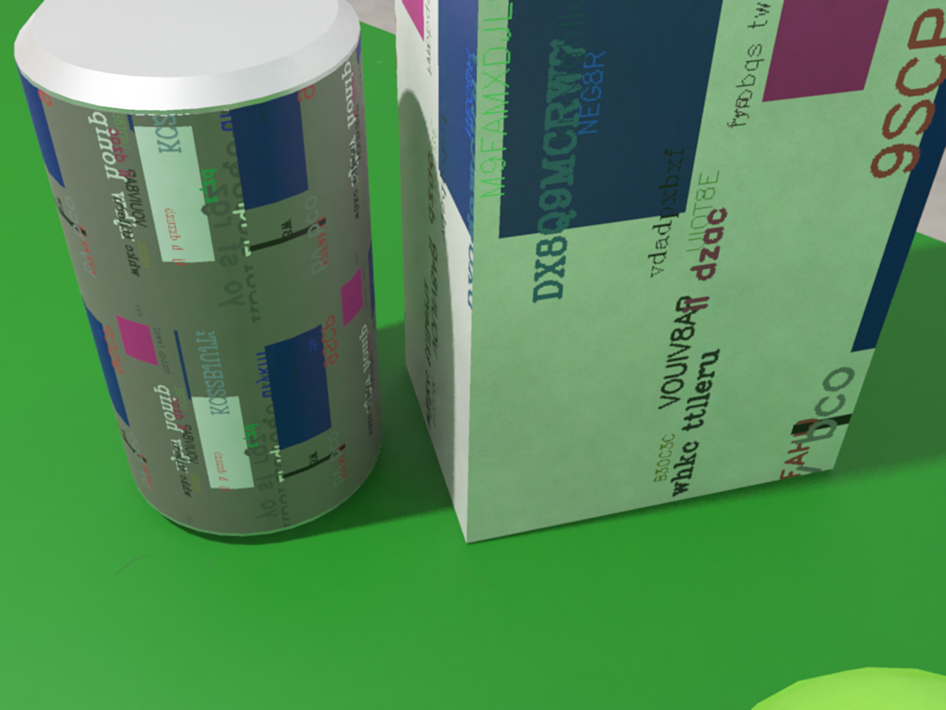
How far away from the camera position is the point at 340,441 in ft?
0.83

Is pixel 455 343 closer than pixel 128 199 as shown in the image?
No

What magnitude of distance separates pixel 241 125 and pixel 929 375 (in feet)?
0.73

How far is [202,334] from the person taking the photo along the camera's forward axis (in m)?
0.21

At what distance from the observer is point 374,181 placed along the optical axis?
38.9cm

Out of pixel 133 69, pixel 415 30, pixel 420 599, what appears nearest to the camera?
pixel 133 69

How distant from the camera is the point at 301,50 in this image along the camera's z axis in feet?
0.63

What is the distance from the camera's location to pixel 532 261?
0.21m

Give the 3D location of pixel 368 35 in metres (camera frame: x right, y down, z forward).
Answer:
(-0.048, -0.147, 0.485)

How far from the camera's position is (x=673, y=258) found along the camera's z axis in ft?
0.71

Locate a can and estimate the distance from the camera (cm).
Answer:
(218,243), 20.1 cm

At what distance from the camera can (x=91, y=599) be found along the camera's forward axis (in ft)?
0.81

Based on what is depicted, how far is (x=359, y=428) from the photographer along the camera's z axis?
25.7 cm

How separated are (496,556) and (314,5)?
0.13 metres

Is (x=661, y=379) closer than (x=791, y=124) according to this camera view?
No

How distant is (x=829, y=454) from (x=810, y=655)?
5.9 centimetres

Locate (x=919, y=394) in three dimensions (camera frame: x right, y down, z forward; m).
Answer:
(0.130, 0.012, 0.306)

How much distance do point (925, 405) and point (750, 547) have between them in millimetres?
80
